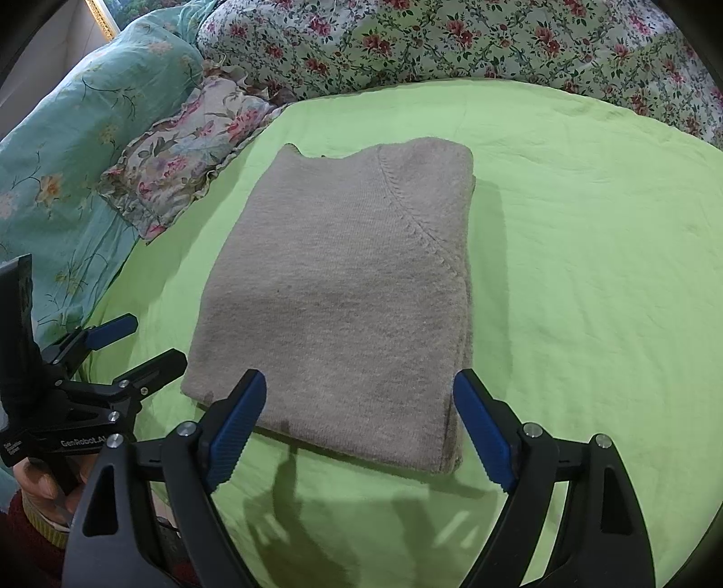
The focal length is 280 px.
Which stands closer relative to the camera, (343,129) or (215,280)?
(215,280)

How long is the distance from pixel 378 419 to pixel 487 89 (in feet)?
1.537

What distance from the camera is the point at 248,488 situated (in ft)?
0.578

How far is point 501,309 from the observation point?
191 millimetres

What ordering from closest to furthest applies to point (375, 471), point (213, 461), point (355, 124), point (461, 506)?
point (213, 461) < point (461, 506) < point (375, 471) < point (355, 124)

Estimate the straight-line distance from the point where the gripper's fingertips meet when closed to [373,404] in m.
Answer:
0.038

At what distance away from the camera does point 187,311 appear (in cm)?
30.9

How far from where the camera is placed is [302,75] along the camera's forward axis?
0.440 metres

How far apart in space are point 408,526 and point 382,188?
0.252 m

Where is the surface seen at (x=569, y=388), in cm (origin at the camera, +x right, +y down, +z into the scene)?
(14.3, 5.9, 14.4)

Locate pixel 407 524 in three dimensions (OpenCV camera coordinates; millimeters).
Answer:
(31, 143, 136)

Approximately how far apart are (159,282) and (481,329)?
46.1 centimetres

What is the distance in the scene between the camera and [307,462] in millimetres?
176

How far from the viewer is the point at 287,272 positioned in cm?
19.9

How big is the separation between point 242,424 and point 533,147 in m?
0.375

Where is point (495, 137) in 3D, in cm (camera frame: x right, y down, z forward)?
(16.7, -20.1, 27.1)

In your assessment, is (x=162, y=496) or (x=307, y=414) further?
(x=162, y=496)

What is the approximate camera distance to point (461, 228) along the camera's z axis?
0.176m

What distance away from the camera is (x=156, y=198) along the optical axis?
1.488 feet

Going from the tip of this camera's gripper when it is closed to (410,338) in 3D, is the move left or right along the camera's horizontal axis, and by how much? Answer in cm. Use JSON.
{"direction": "right", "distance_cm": 2.9}

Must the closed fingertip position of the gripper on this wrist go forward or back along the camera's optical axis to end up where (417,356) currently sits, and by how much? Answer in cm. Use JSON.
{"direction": "forward", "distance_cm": 2.8}

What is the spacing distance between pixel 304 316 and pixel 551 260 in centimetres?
20.4

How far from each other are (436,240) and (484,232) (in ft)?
0.282

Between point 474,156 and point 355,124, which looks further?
point 355,124

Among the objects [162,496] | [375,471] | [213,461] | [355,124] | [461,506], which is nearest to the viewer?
[213,461]

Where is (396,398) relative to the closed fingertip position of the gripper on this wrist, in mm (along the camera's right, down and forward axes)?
(21, 20, 25)

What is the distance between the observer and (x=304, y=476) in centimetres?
17.1
